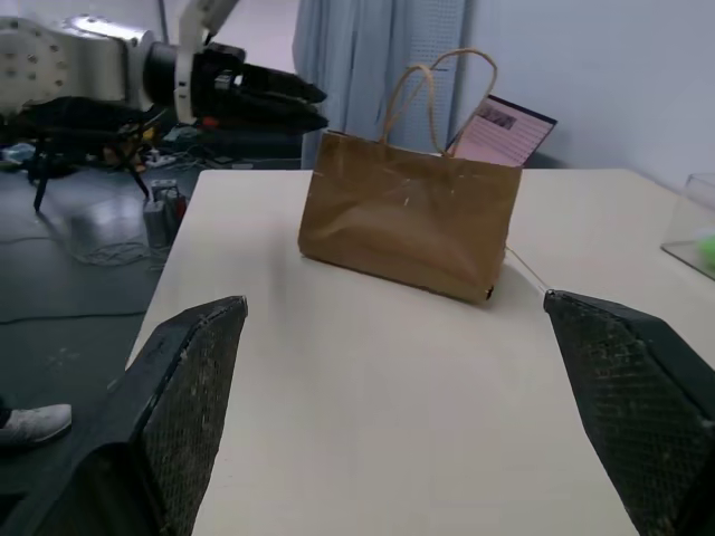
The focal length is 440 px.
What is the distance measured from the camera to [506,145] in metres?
0.980

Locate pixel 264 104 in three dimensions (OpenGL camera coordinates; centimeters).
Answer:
(-6.2, 11.7, -31.5)

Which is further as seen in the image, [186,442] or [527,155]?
[527,155]

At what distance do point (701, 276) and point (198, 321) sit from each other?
572 mm

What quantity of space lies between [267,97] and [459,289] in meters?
0.233

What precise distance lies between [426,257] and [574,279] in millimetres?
168

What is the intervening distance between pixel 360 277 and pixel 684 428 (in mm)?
379

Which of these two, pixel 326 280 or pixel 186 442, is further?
pixel 326 280

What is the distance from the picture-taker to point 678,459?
6.2cm

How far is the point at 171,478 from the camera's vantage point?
0.209 feet

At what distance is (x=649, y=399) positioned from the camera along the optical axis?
0.068 meters

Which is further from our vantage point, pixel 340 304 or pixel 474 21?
pixel 474 21

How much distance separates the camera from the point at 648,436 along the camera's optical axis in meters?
0.068

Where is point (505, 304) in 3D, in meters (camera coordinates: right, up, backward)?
(0.144, -0.034, -0.408)

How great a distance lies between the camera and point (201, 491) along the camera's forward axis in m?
0.075

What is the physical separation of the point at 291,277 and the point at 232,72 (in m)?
0.191

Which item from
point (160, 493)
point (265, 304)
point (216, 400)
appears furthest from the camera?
point (265, 304)

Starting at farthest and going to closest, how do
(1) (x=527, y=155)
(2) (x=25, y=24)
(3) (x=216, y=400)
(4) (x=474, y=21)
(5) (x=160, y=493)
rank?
(4) (x=474, y=21) → (1) (x=527, y=155) → (2) (x=25, y=24) → (3) (x=216, y=400) → (5) (x=160, y=493)

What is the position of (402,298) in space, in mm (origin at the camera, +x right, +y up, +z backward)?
(49, -29, -410)

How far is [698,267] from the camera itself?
0.486m

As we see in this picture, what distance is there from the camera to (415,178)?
1.333ft

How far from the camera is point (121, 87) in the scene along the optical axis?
0.327m
